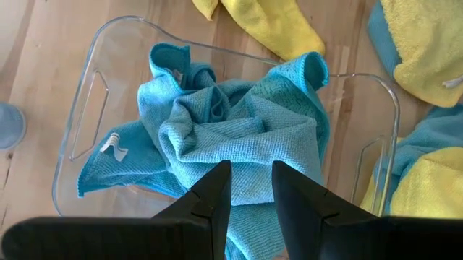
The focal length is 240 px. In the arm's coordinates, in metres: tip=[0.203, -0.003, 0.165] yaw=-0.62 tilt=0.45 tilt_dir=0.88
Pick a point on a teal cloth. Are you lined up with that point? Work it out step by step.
Teal cloth: pixel (377, 26)
Going straight down, the gripper lands at: (243, 166)
Gap right in the image ≈ 0.176 m
Gap up in the image ≈ 0.170 m
Image right, in the arm's axes = (cos(yaw), sin(yaw)) = (cos(-0.62), sin(-0.62)) = (0.814, -0.581)
Image up, in the arm's axes = (-sin(yaw), cos(yaw)) = (0.581, 0.814)
Move = gap right × image right + gap up × image up = 0.176 × (0.814, -0.581) + 0.170 × (0.581, 0.814) = (0.242, 0.036) m
Goal = tip + move = (0.203, -0.003) + (0.242, 0.036) = (0.445, 0.033) m
Distance to move = √(0.242² + 0.036²) = 0.245 m
Lined up (within 0.02 m)? 0.245 ≥ 0.02, so no
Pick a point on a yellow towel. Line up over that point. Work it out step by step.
Yellow towel: pixel (270, 19)
Going straight down, the gripper lands at: (243, 166)
Gap right in the image ≈ 0.040 m
Gap up in the image ≈ 0.174 m
Image right, in the arm's axes = (cos(yaw), sin(yaw)) = (cos(-0.62), sin(-0.62)) = (0.814, -0.581)
Image up, in the arm's axes = (-sin(yaw), cos(yaw)) = (0.581, 0.814)
Move = gap right × image right + gap up × image up = 0.040 × (0.814, -0.581) + 0.174 × (0.581, 0.814) = (0.134, 0.118) m
Goal = tip + move = (0.203, -0.003) + (0.134, 0.118) = (0.337, 0.115) m
Distance to move = √(0.134² + 0.118²) = 0.179 m
Lined up before moving (within 0.02 m)? 0.179 ≥ 0.02, so no
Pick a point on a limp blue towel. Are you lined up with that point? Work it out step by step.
Limp blue towel: pixel (251, 123)
Going straight down, the gripper lands at: (243, 166)
Gap right in the image ≈ 0.006 m
Gap up in the image ≈ 0.034 m
Image right, in the arm's axes = (cos(yaw), sin(yaw)) = (cos(-0.62), sin(-0.62)) = (0.814, -0.581)
Image up, in the arm's axes = (-sin(yaw), cos(yaw)) = (0.581, 0.814)
Move = gap right × image right + gap up × image up = 0.006 × (0.814, -0.581) + 0.034 × (0.581, 0.814) = (0.025, 0.024) m
Goal = tip + move = (0.203, -0.003) + (0.025, 0.024) = (0.228, 0.021) m
Distance to move = √(0.025² + 0.024²) = 0.035 m
Lined up (within 0.02 m)? 0.035 ≥ 0.02, so no
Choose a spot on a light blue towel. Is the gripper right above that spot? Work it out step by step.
Light blue towel: pixel (436, 134)
Going straight down, the gripper lands at: (243, 166)
Gap right in the image ≈ 0.229 m
Gap up in the image ≈ 0.032 m
Image right, in the arm's axes = (cos(yaw), sin(yaw)) = (cos(-0.62), sin(-0.62)) = (0.814, -0.581)
Image up, in the arm's axes = (-sin(yaw), cos(yaw)) = (0.581, 0.814)
Move = gap right × image right + gap up × image up = 0.229 × (0.814, -0.581) + 0.032 × (0.581, 0.814) = (0.205, -0.107) m
Goal = tip + move = (0.203, -0.003) + (0.205, -0.107) = (0.408, -0.110) m
Distance to move = √(0.205² + (-0.107)²) = 0.231 m
Lined up (within 0.02 m)? 0.231 ≥ 0.02, so no
